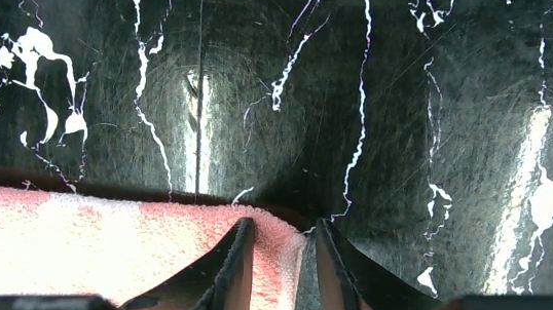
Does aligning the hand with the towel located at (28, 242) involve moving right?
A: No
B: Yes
A

